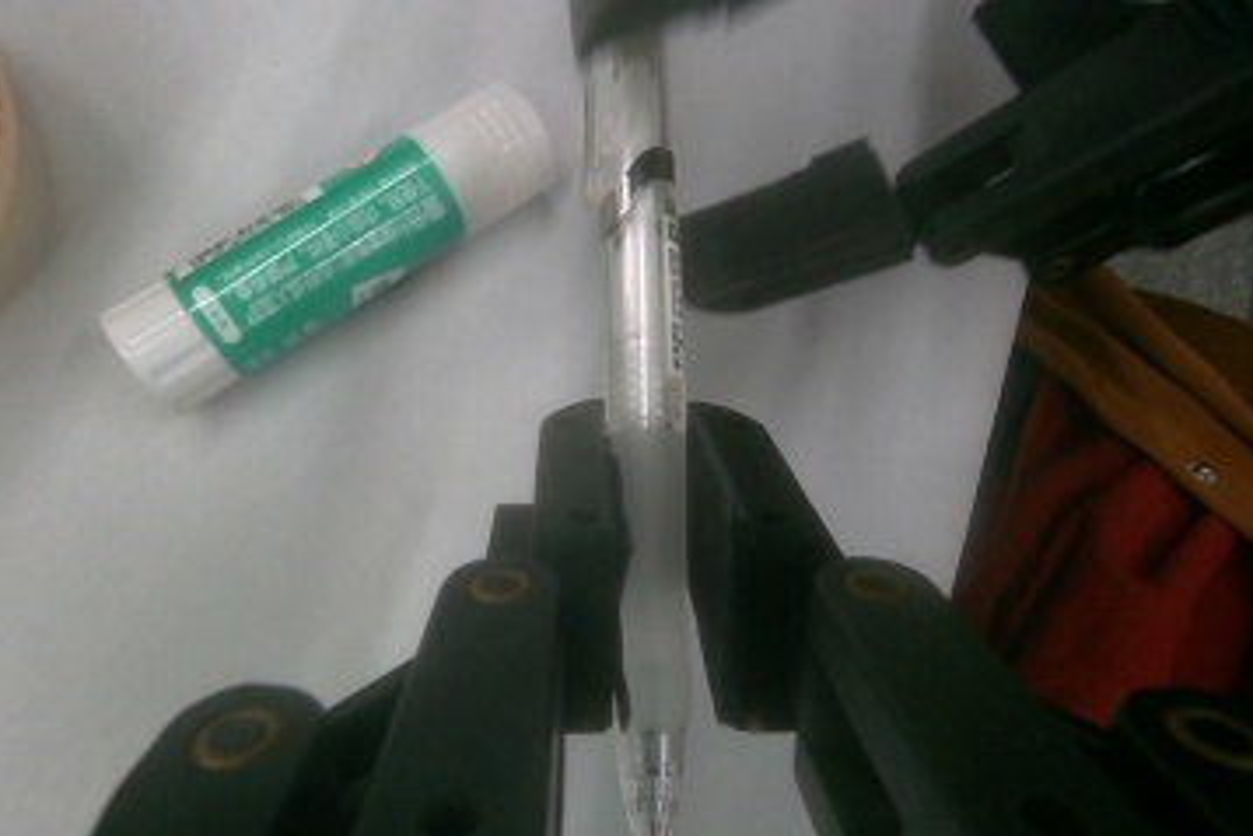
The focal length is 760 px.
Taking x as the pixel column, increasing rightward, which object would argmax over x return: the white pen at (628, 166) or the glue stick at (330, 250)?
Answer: The white pen
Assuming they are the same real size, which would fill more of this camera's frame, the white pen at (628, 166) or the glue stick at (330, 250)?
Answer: The white pen
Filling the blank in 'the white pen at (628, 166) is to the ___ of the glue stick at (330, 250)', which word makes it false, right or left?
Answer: Left
